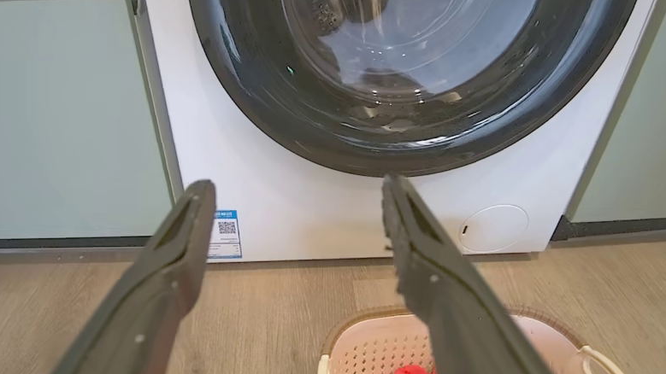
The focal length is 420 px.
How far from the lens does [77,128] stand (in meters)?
0.54

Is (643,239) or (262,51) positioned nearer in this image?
(262,51)

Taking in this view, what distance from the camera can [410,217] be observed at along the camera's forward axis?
91 millimetres

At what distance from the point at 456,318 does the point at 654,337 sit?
788 millimetres

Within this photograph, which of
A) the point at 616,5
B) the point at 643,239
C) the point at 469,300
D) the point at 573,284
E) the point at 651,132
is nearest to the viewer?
the point at 469,300

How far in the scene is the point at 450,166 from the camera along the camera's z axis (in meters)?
0.56

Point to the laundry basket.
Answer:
(373, 355)

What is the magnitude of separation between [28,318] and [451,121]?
707 mm

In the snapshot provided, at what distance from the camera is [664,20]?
1.716 feet

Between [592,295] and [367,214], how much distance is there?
40.7cm

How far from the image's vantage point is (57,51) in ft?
1.52

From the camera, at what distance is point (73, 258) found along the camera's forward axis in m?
0.75

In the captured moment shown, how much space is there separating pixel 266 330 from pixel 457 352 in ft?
2.05

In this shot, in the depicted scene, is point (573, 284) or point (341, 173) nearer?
point (341, 173)

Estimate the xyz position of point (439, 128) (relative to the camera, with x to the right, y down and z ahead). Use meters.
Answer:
(0.136, -0.075, 0.538)

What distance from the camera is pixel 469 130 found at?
53.7 cm

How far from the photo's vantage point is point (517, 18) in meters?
0.48

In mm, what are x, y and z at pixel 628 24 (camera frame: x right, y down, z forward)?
(367, -201, 507)
